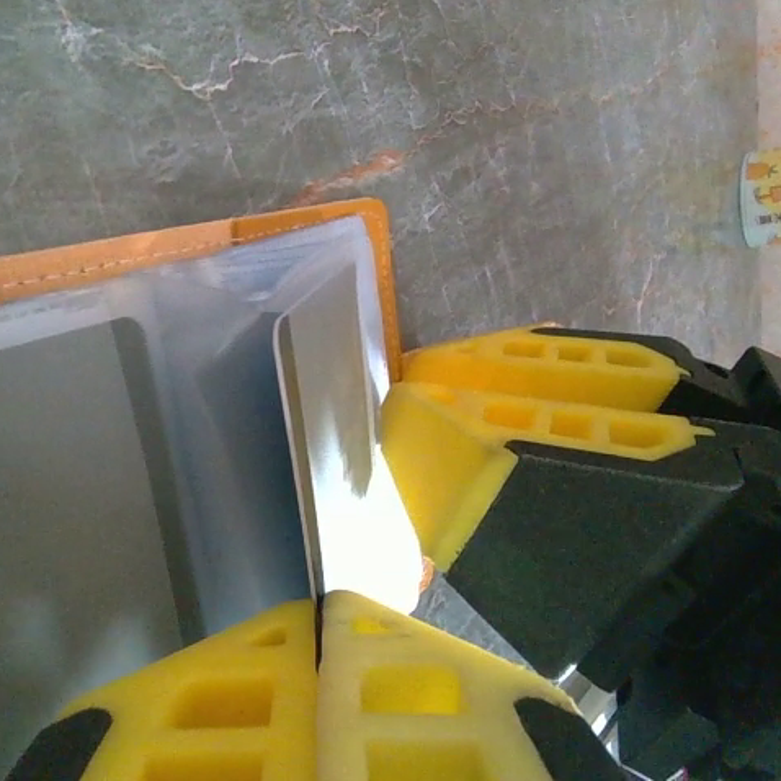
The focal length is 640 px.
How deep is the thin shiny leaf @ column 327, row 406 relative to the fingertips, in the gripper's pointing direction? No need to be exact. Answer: About 4 cm, forward only.
